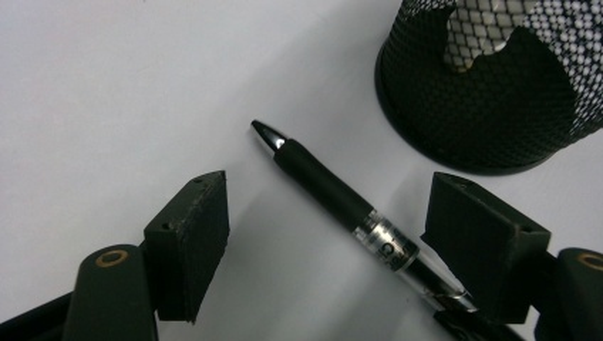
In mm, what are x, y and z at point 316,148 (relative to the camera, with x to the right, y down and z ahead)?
(6, -9, 122)

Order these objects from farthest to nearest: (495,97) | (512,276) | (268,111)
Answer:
(268,111) > (495,97) > (512,276)

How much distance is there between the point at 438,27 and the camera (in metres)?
0.101

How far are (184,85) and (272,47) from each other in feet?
0.140

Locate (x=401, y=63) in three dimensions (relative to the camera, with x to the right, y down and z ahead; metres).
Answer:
(0.038, -0.041, 0.118)

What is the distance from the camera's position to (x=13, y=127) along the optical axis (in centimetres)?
12.3

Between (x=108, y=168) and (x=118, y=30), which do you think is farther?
(x=118, y=30)

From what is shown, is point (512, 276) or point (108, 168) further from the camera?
point (108, 168)

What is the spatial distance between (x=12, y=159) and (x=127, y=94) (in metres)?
0.049

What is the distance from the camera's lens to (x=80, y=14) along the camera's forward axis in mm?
145

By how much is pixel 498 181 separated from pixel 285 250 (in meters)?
0.086

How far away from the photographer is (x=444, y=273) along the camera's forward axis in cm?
10.0

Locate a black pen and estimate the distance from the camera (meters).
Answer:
(342, 206), 0.105 meters

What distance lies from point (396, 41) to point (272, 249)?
0.302 feet

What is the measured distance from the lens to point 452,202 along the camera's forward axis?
82mm

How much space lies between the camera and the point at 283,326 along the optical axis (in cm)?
10.0

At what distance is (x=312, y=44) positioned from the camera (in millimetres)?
141

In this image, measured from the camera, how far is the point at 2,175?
116 mm
